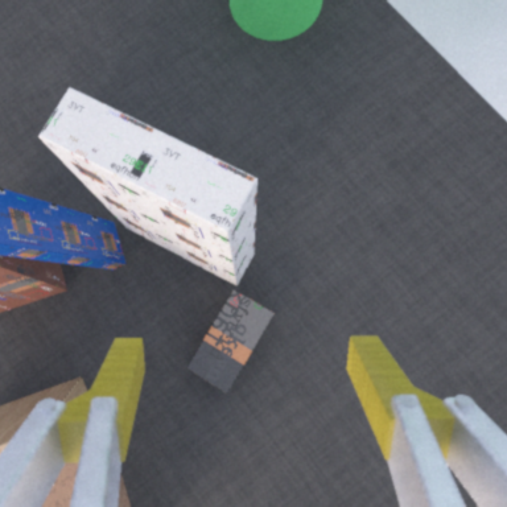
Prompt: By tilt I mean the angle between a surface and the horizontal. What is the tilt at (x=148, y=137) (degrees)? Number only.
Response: 0

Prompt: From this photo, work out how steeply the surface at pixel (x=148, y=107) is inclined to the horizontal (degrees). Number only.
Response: 0

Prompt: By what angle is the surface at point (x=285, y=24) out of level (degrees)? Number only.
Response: 90

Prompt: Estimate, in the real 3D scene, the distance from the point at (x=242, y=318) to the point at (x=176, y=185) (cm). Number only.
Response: 18

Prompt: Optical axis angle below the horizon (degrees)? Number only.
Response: 79

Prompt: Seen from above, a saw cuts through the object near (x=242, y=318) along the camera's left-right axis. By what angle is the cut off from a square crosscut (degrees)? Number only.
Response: 28

